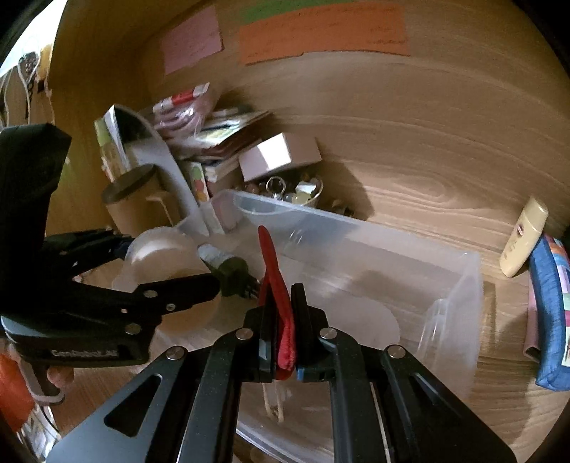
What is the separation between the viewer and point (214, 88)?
0.221 meters

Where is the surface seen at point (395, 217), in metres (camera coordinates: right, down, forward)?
(0.139, -0.024, 0.243)

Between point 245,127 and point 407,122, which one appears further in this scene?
point 245,127

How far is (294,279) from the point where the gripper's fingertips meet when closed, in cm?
8.2

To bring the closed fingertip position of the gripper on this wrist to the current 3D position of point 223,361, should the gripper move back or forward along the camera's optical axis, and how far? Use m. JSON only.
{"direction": "back", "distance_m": 0.069}

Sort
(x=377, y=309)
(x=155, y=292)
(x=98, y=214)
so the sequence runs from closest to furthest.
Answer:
(x=155, y=292)
(x=377, y=309)
(x=98, y=214)

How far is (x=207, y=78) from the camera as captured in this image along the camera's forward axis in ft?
0.789

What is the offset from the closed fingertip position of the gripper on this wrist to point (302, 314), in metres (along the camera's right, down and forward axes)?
(0.008, -0.003, -0.039)

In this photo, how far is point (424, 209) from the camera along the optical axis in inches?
8.48

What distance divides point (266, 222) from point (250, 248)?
0.041m

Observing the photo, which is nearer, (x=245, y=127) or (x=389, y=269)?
(x=389, y=269)

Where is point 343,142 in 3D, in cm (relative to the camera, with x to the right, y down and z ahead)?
(7.0, -10.6, 22.4)

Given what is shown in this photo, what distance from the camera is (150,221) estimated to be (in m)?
0.236

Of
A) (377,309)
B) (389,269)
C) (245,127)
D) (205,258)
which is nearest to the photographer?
(377,309)

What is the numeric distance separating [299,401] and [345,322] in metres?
0.067

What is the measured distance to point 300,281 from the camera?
0.677ft

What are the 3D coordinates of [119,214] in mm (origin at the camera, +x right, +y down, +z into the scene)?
(-196, -27, 212)

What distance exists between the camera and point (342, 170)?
0.246m

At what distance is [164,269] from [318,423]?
0.144 m

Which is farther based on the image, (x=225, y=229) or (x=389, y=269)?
(x=225, y=229)

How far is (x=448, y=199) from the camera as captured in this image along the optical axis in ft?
0.626

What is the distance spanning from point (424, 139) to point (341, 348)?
21.2 centimetres

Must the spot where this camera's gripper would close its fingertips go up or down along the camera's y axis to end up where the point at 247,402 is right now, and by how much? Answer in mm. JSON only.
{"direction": "down", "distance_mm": 85}

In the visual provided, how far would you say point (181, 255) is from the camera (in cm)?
12.7

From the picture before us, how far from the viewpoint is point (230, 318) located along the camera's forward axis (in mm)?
179

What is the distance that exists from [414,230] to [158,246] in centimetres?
26.5

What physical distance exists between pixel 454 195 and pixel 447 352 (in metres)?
0.166
